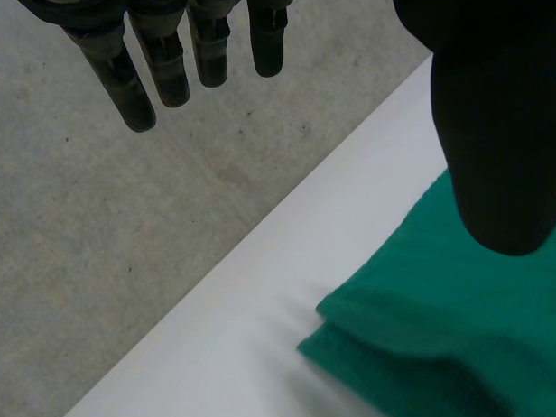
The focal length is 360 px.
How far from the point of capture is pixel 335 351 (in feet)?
0.828

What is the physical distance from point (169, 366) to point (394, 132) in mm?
466

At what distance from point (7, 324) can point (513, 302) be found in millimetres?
636

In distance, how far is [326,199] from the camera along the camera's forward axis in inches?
20.64

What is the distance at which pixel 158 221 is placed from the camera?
1.996ft

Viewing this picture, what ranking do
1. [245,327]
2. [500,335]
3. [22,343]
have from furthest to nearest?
[22,343] → [245,327] → [500,335]

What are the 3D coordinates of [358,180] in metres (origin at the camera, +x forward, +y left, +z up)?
(0.500, -0.114, 0.040)

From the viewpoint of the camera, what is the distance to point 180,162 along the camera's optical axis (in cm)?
62.3

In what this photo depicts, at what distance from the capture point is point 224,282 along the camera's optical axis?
1.761ft

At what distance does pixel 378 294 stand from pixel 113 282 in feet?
1.544

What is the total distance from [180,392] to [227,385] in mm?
79

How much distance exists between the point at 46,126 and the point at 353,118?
0.573 m

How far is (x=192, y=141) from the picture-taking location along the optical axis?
632 mm

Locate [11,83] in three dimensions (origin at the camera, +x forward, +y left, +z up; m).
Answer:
(0.524, 0.397, 0.186)

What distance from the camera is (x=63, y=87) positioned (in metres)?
0.551

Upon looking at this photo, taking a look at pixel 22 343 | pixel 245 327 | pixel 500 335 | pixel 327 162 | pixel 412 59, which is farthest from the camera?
pixel 412 59

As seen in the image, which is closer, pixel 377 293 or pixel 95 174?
pixel 377 293

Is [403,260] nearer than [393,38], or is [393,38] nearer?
[403,260]

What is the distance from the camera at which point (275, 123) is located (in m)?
0.696

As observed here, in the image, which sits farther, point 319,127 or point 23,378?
point 319,127

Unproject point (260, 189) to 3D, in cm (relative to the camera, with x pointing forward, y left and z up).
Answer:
(68.4, 3.4, 3.6)

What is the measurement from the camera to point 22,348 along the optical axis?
1.734 feet

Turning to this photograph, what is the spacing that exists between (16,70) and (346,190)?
0.521 m
